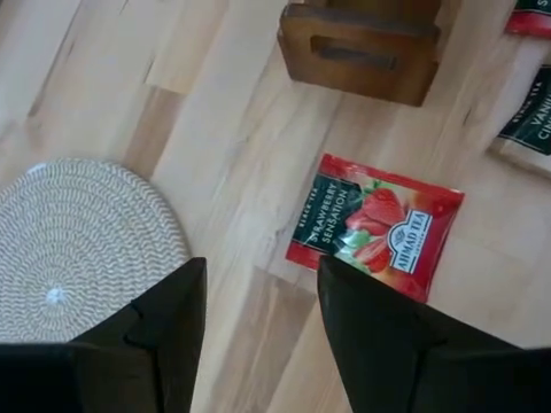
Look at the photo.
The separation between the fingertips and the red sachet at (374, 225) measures 11.5 centimeters.
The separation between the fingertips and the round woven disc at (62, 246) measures 19.8 centimeters.
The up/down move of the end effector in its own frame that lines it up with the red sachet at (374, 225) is 2.1 centimeters down.
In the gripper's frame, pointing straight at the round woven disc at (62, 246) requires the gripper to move down.
